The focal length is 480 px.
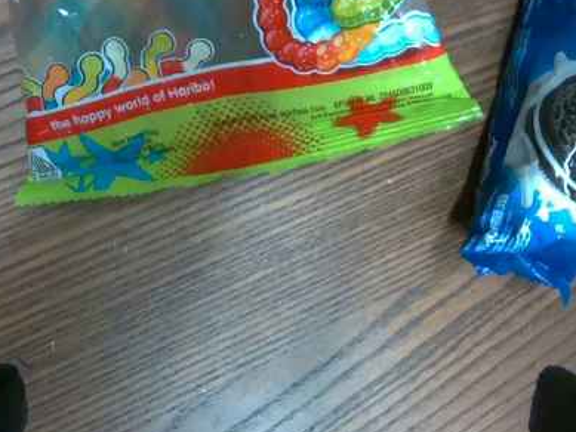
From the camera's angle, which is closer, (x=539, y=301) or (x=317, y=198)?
(x=317, y=198)

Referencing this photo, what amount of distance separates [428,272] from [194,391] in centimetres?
10.8

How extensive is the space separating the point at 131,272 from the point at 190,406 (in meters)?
0.059

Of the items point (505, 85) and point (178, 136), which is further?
point (505, 85)

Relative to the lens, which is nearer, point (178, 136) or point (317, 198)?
point (178, 136)

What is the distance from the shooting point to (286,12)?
0.126m

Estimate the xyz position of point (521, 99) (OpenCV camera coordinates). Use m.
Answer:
(0.091, -0.045, 0.190)

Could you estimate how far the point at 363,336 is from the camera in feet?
0.666

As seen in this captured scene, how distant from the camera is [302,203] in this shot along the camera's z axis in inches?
7.45

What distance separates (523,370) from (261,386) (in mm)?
125

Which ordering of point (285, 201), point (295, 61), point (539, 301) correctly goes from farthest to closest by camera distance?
point (539, 301)
point (285, 201)
point (295, 61)

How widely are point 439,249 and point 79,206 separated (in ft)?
0.475

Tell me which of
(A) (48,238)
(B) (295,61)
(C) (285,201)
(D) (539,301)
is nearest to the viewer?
(B) (295,61)

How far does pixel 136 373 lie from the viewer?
0.592ft

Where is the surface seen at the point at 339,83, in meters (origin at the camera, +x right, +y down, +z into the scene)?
(0.014, -0.037, 0.136)

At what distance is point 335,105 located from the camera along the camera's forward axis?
14.1 cm

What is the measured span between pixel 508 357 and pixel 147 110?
0.191m

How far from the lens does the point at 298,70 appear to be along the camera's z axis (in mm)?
135

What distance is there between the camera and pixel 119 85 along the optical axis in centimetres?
14.2

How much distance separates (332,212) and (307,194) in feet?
0.042

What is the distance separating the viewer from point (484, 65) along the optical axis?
20.2 centimetres

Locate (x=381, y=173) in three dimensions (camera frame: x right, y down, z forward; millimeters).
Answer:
(37, -17, 196)

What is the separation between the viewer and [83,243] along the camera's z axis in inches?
6.69
